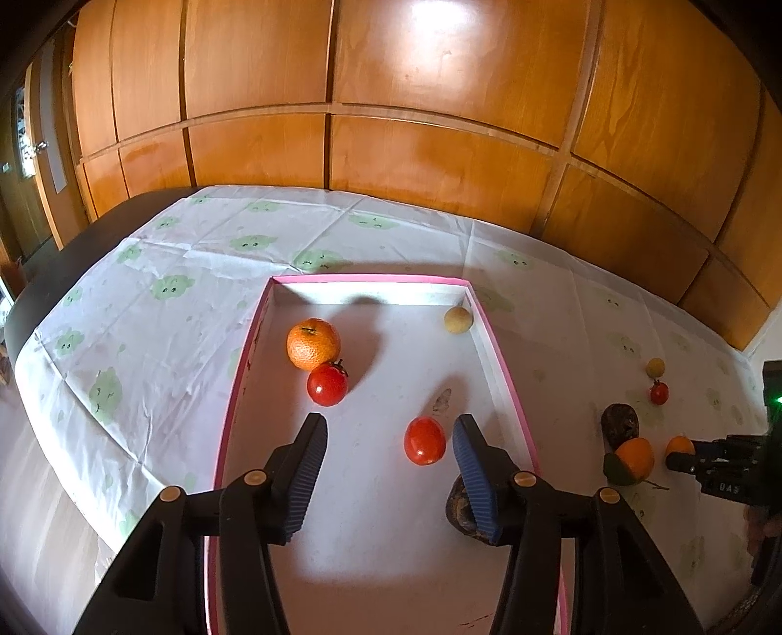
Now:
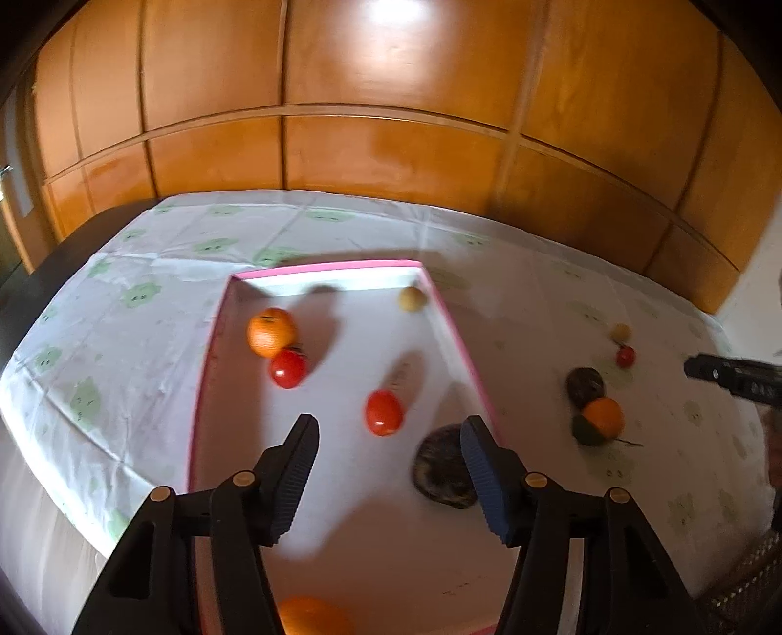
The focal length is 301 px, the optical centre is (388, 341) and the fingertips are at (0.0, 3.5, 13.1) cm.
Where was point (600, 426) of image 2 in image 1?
[632, 467]
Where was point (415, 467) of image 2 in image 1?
[452, 501]
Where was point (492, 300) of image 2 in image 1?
[535, 325]
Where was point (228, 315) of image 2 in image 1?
[263, 319]
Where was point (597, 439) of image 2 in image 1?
[627, 480]
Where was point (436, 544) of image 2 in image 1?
[462, 578]
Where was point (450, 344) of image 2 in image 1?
[494, 371]
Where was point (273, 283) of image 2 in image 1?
[313, 289]
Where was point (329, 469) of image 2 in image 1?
[362, 494]
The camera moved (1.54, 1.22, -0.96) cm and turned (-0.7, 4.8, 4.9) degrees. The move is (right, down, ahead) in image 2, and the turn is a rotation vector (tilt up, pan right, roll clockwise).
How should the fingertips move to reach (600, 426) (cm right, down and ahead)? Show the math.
Same point in image 1: (632, 467)
Lens distortion: too large to triangulate
Estimated depth: about 18.4 cm
Right of the camera: about 16.4 cm
Down from the camera: about 6.6 cm
From the fingertips = (right, down, depth) - fingertips = (16.4, 6.6, 18.4) - (0.0, 3.5, 13.1) = (16.4, 3.1, 5.3) cm
Between the fingers? no
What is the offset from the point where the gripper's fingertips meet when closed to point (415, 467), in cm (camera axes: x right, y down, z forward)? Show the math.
Same point in image 1: (452, 501)
Lens distortion: too large to triangulate
Estimated depth: about 16.1 cm
Right of the camera: about 1.5 cm
Down from the camera: about 7.2 cm
From the fingertips = (right, down, depth) - fingertips = (1.5, 7.2, 16.1) - (0.0, 3.5, 13.1) = (1.5, 3.7, 3.0) cm
Between the fingers? no
